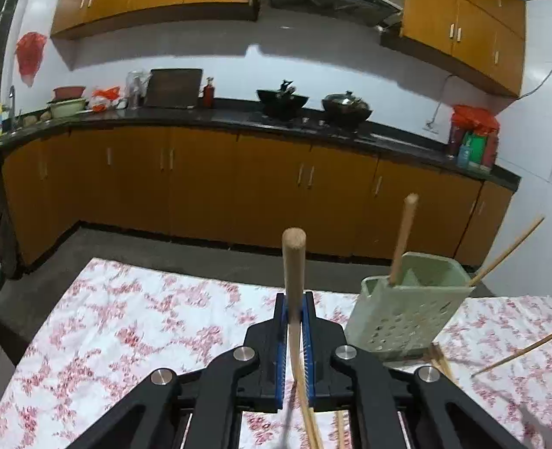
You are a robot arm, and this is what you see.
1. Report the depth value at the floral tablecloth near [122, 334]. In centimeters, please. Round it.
Approx. 29 cm.
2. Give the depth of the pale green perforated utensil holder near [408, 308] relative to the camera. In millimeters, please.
Approx. 256 mm.
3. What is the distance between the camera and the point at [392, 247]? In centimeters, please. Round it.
Approx. 158 cm.
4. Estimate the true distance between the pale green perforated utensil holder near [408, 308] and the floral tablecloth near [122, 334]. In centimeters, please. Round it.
Approx. 35 cm.
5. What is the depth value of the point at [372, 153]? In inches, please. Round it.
Approx. 52 in.
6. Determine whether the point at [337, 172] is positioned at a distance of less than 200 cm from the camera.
Yes.
